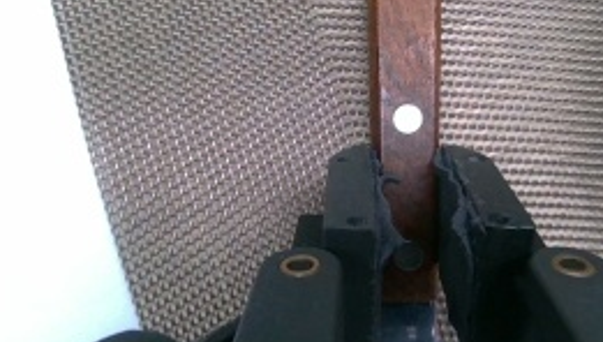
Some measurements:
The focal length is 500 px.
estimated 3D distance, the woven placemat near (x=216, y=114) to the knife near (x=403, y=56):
4.8 cm
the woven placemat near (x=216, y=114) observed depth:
11.9 cm
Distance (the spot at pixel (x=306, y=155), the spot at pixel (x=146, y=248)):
4.1 cm
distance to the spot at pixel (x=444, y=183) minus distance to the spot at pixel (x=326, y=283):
2.1 cm
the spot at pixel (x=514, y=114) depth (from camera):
11.4 cm
